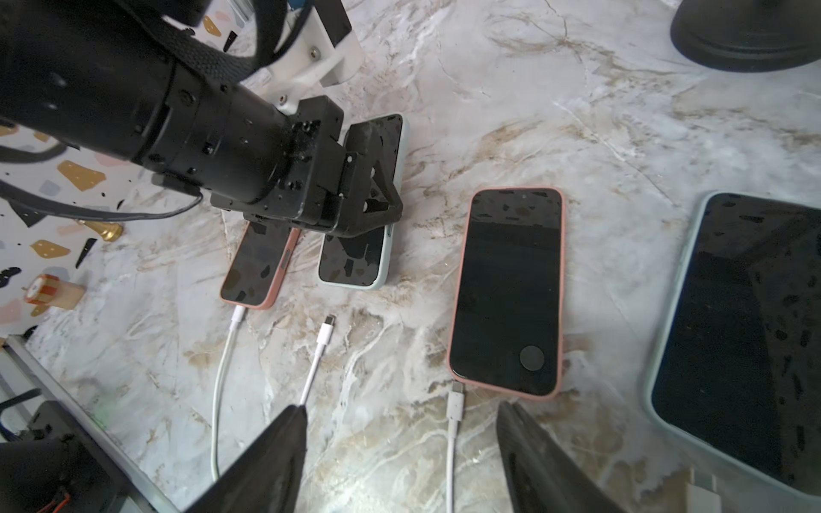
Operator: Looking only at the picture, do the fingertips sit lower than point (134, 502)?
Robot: No.
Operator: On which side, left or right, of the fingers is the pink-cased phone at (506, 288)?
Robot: Should be right.
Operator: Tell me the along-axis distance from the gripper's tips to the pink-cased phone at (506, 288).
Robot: Something like 11.6 cm.
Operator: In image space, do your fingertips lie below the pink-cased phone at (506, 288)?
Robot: Yes.
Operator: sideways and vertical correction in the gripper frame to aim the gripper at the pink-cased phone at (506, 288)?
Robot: Go 7.3 cm to the right and 2.7 cm down.
